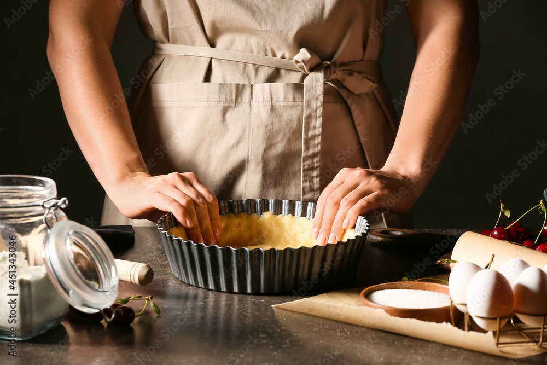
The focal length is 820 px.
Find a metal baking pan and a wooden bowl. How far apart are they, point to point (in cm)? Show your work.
Metal baking pan: at (259, 260), depth ≈ 85.3 cm
Wooden bowl: at (413, 313), depth ≈ 78.0 cm
Difference across the image ≈ 15.4 cm
Depth difference = 85.3 - 78.0 = 7.3 cm
Straight-line distance = sqrt(difference across the image^2 + depth difference^2) = sqrt(15.4^2 + 7.3^2) = 17.0 cm
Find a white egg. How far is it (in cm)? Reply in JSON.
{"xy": [489, 298], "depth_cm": 73.8}
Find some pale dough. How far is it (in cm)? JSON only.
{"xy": [262, 231], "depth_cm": 110.6}
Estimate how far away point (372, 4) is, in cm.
124.5
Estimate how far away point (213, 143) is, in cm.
120.6
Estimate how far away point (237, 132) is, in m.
1.20
